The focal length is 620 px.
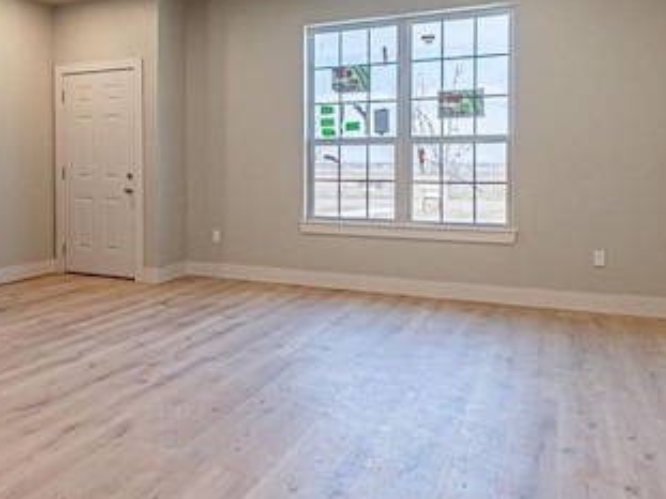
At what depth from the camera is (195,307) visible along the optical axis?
4933 millimetres

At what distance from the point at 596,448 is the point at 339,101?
3.87 metres

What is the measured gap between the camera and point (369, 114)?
5.63m

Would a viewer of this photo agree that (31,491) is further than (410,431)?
No

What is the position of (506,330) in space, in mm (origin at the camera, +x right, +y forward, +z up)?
(1152, 4411, -523)

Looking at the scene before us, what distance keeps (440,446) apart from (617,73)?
137 inches

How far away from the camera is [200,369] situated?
3.47m

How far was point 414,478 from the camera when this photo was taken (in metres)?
2.38

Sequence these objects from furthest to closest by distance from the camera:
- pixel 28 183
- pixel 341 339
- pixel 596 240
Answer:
pixel 28 183 → pixel 596 240 → pixel 341 339

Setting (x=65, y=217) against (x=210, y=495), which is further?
(x=65, y=217)

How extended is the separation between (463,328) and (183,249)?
3.11 metres

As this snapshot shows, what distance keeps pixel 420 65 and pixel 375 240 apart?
1.61 metres

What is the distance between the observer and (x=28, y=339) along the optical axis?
393cm

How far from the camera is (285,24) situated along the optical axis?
5.70 m

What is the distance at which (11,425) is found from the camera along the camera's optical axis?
2676mm

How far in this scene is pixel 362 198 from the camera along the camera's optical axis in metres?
5.73

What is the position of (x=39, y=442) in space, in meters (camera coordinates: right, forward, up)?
(-1.19, 2.53, -0.77)

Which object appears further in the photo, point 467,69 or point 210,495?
point 467,69

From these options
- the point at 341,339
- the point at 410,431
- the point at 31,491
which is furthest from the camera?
the point at 341,339

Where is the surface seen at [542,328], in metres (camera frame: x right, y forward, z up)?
(1.41, 4.48, -0.51)

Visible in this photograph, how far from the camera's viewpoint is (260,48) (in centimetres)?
581

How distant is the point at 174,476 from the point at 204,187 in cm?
424

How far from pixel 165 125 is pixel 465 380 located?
12.6ft
